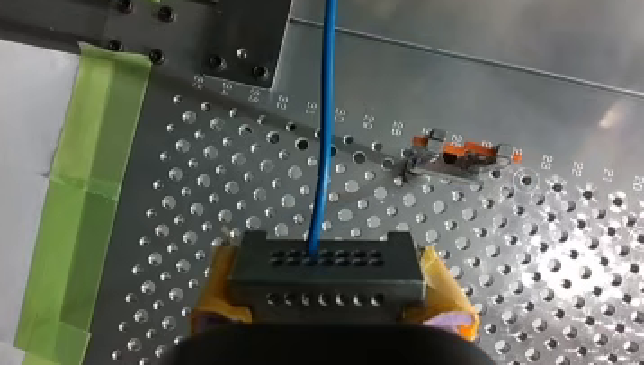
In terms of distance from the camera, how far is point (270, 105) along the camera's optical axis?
1.214ft

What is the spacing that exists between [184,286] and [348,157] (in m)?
0.14

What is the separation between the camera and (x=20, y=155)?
379mm

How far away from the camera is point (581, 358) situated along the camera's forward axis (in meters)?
0.35

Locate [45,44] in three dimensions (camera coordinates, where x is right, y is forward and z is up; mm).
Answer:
(-197, 388, 99)

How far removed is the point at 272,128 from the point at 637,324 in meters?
0.27

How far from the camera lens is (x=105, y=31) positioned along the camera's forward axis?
14.84 inches

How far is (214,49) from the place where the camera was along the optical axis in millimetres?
369

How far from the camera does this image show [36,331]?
0.38 meters

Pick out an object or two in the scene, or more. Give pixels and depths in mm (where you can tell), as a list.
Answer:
- worktop [567, 256]: 357 mm
- connector [328, 270]
- clip [459, 155]: 204 mm
- cable [326, 121]

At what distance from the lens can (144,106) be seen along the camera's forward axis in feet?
1.23

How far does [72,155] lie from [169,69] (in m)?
0.09

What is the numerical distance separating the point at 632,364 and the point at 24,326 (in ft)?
1.34

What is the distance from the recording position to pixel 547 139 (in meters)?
0.36

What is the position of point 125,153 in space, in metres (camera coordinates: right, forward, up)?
(-0.136, 0.375, 0.020)
